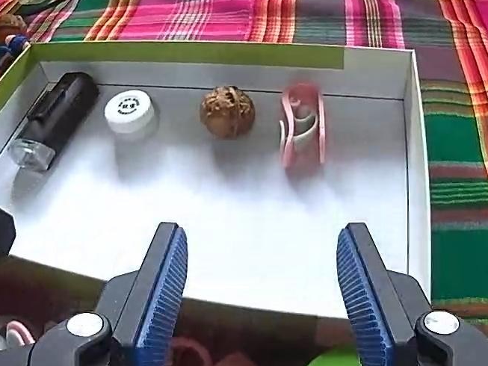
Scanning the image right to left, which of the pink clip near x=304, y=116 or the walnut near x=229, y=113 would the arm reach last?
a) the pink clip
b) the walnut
b
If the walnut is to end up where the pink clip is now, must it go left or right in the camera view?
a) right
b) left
a
